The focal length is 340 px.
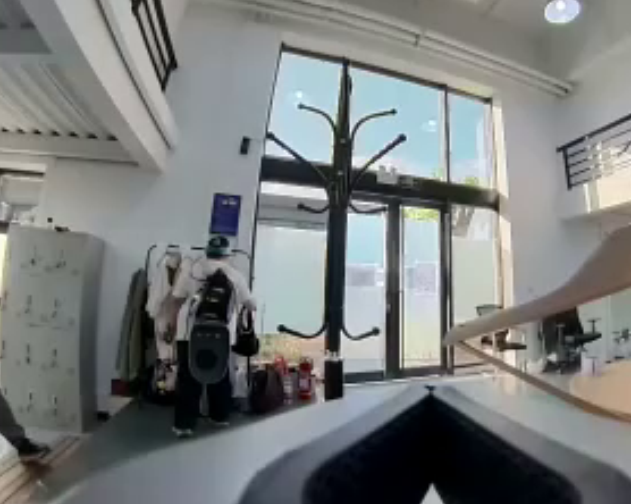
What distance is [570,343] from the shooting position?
3684 mm

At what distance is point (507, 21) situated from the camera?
4340 mm

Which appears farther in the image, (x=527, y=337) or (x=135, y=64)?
(x=527, y=337)

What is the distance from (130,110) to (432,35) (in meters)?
3.898

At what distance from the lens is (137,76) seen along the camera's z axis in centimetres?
245.6

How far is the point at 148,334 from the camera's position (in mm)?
3320

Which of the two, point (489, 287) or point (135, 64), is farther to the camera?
point (489, 287)

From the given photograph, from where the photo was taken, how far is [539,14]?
397.8 cm

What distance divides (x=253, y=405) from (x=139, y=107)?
2787 millimetres

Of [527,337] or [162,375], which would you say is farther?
[527,337]

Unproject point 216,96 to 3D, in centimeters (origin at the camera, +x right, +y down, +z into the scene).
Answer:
(-125.4, -181.2, 397.9)

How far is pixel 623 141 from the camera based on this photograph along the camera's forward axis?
10.856ft

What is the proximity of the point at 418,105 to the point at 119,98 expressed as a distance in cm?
390.7

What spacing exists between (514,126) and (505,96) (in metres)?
0.542

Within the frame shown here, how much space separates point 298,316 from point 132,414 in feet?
6.359

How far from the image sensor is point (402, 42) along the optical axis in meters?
4.214

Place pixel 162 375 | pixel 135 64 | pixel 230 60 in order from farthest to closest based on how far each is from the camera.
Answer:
pixel 230 60 → pixel 162 375 → pixel 135 64

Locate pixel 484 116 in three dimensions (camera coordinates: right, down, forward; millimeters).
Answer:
(2696, -2242, 4853)

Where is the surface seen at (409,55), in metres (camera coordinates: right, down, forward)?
(1.247, -2.888, 4.387)

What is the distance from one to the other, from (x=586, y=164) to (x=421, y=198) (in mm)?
2759

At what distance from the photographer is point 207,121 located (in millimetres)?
3926

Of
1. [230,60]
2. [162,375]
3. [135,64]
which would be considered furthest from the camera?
[230,60]

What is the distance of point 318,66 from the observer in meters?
4.460
